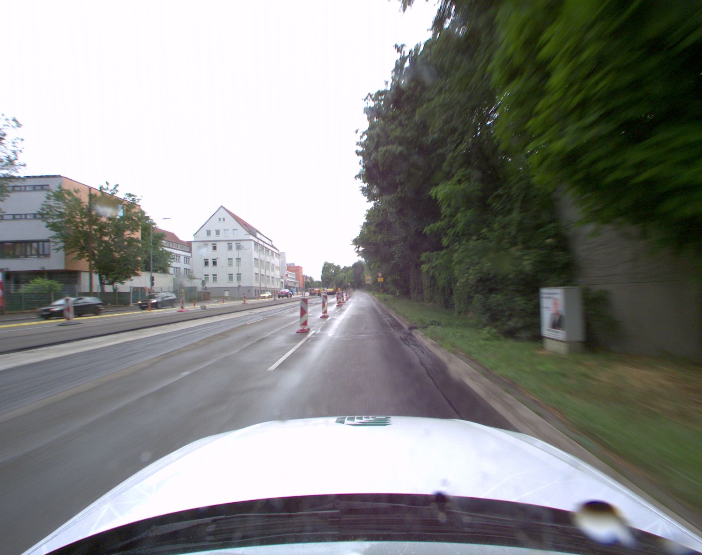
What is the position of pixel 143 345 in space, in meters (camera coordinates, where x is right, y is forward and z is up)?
(-6.07, 10.04, -1.97)

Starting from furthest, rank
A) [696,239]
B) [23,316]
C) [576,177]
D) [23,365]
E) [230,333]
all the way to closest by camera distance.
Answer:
[23,316] → [230,333] → [23,365] → [696,239] → [576,177]

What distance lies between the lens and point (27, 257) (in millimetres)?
38102

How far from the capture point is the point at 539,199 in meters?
8.51

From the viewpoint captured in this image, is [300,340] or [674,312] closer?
[674,312]

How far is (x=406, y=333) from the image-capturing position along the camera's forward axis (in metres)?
11.2

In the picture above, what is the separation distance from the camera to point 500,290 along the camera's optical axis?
8.82 meters

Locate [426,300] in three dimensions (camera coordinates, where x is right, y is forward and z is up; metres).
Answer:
(6.18, 27.14, -1.84)

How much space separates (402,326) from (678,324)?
8.19m

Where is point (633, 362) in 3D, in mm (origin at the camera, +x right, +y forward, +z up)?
(5063, 5895, -1505)

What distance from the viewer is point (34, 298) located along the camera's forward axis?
2844 cm

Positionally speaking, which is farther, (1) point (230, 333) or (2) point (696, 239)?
(1) point (230, 333)

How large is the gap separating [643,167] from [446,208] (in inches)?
343

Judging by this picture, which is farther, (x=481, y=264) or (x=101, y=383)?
(x=481, y=264)

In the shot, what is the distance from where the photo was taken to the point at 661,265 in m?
6.40

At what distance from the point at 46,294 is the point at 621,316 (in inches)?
1537

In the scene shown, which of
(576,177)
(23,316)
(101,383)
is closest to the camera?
(576,177)

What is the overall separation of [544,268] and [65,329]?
17.0 m

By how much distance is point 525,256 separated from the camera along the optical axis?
8685 millimetres

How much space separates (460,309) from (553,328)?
10188 millimetres

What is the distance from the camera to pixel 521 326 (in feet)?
28.8

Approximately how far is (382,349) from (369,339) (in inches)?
69.8

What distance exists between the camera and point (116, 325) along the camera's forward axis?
48.9 ft
